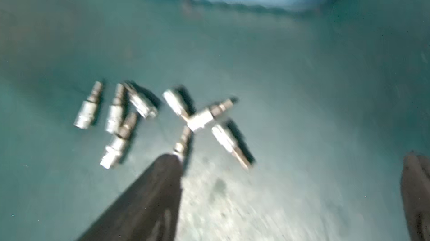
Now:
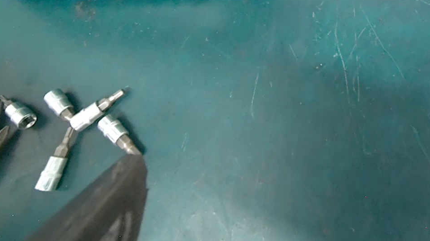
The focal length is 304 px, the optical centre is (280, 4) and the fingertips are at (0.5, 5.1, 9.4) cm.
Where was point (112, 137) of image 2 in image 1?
[226, 146]
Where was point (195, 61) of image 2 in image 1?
[298, 84]
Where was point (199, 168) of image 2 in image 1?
[303, 188]
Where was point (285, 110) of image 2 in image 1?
[389, 152]
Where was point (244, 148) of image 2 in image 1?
[346, 179]
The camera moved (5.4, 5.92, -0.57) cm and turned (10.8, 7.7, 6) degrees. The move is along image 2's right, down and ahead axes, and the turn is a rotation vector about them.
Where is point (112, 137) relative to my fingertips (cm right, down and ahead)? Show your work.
Match in image 1: (226, 146)
Lens distortion: small
Without the rotation = (226, 146) rotated by (-10.8, -7.7, -6) degrees = (194, 238)
Disparity in y = 238 − 137 = 101 px
Pixels from centre = 238 − 4 = 234 px
Depth = (focal length × move down − pixels from centre × move ahead) / disparity = (304 × 5.92 − 234 × (-0.57)) / 101 = (1799.68 − (-133.38)) / 101 = 1933.06 / 101 = 19.1 cm
Right of the camera ≈ -10.7 cm
Down from the camera ≈ 7.9 cm
From the fingertips = (right, down, depth) − fingertips = (-10.7, 7.9, 19.1) − (0.5, 5.1, 9.4) = (-11.2, 2.8, 9.7) cm
Is that point where the fingertips would close? no
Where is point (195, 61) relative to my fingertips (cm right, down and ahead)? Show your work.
Match in image 1: (298, 84)
Lens distortion: small
Without the rotation = (298, 84) rotated by (-10.8, -7.7, -6) degrees = (269, 149)
Disparity in y = 149 − 61 = 88 px
Pixels from centre = 149 − 4 = 145 px
Depth = (focal length × move down − pixels from centre × move ahead) / disparity = (304 × 5.92 − 145 × (-0.57)) / 88 = (1799.68 − (-82.65)) / 88 = 1882.33 / 88 = 21.4 cm
Right of the camera ≈ -6.0 cm
Down from the camera ≈ 3.8 cm
From the fingertips = (right, down, depth) − fingertips = (-6.0, 3.8, 21.4) − (0.5, 5.1, 9.4) = (-6.5, -1.3, 12.0) cm
Is that point where the fingertips would close? no
